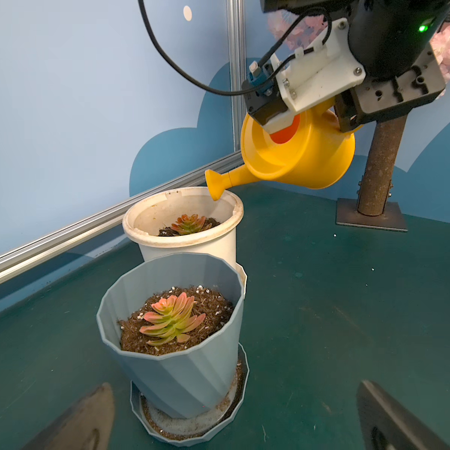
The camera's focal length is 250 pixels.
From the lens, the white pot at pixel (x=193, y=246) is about 29.9 centimetres away.
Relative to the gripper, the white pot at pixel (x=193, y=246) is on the left.
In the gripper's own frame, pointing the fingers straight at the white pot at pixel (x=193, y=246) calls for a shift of 5.0 centimetres left and 5.1 centimetres down.
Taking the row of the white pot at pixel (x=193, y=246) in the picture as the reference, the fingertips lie below it.
